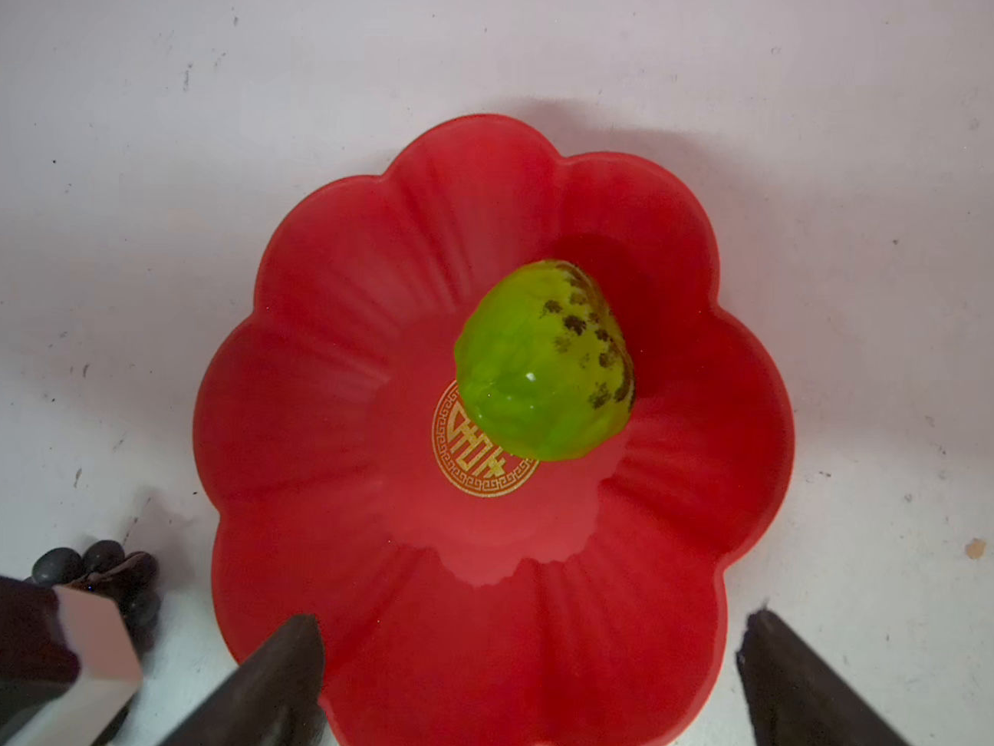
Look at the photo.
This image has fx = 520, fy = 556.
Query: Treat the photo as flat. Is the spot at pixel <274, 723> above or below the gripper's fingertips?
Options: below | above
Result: below
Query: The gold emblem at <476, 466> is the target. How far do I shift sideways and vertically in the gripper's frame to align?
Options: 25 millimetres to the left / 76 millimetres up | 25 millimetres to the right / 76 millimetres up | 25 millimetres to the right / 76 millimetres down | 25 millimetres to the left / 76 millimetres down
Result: 25 millimetres to the left / 76 millimetres down
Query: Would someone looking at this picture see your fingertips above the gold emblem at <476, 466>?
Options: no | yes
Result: no
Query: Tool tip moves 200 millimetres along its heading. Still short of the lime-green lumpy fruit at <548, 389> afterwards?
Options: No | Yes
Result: No
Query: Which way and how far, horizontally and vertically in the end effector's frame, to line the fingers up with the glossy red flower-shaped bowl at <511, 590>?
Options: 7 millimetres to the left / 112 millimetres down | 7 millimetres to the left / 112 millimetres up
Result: 7 millimetres to the left / 112 millimetres down
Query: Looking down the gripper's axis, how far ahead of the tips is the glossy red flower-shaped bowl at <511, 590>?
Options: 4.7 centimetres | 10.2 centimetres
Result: 10.2 centimetres
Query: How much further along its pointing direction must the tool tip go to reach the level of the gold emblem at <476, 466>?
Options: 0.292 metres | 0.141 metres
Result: 0.141 metres
